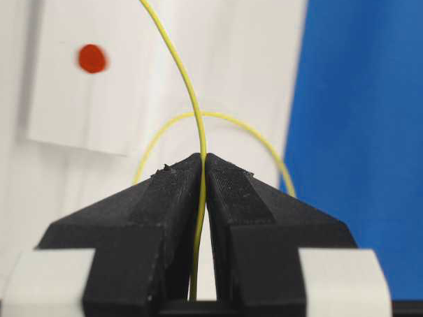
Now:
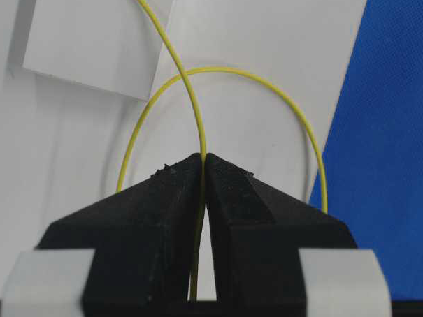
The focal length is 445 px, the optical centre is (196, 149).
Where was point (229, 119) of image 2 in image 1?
hidden
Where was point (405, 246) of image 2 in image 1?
hidden
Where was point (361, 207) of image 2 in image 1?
hidden
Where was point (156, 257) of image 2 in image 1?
on the gripper
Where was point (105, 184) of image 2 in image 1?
hidden
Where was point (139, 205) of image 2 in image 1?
on the gripper
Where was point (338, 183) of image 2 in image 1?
hidden
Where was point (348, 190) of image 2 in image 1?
hidden
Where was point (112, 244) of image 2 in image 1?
on the gripper
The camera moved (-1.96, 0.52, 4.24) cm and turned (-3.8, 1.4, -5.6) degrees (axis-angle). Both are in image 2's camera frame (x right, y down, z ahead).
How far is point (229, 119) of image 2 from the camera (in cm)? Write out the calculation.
Match in image 1: hidden, so can't triangulate
Depth by eye ≈ 21.3 cm
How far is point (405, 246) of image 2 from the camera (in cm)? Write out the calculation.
Match in image 1: hidden, so can't triangulate
Depth by eye ≈ 23.5 cm
